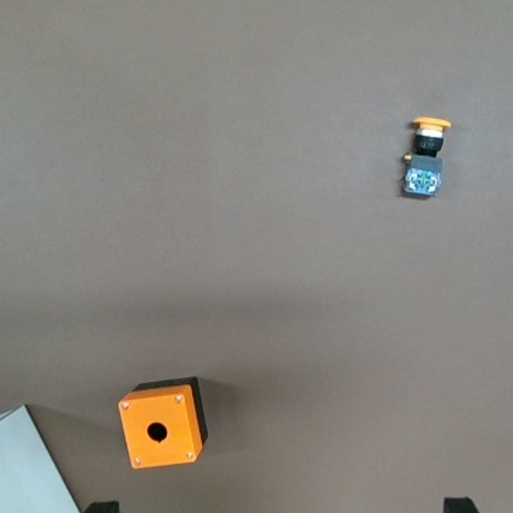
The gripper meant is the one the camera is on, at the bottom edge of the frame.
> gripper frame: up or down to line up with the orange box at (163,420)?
You'd move down.
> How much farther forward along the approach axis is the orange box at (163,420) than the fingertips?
The orange box at (163,420): 40.9 cm.
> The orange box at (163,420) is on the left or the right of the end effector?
It's left for the orange box at (163,420).
